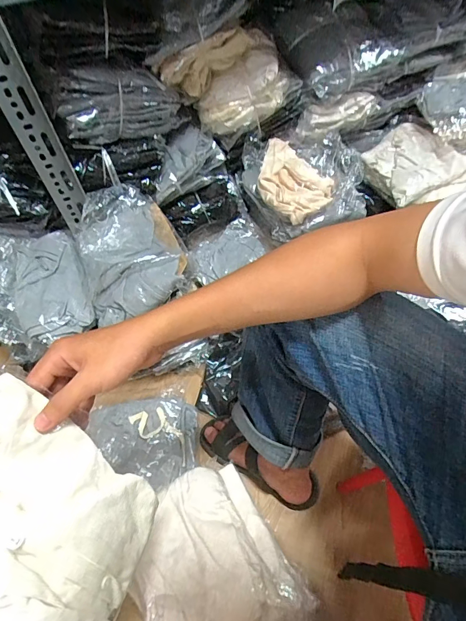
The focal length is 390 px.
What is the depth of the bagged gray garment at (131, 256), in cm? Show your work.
Edge pixels: (114, 186), (146, 311)
Actual span ≈ 25.6 cm
Span in the image = √((146 − 114)² + (311 − 186)²) = 129 px
Depth = focal length × actual span / span in the image = 390 × 25.6 / 129 = 77.4 cm
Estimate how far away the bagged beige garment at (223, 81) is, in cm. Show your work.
Edge pixels: (165, 84), (266, 35)
Actual span ≈ 23.0 cm
Span in the image = √((266 − 165)² + (84 − 35)²) = 112 px
Depth = focal length × actual span / span in the image = 390 × 23.0 / 112 = 80.1 cm
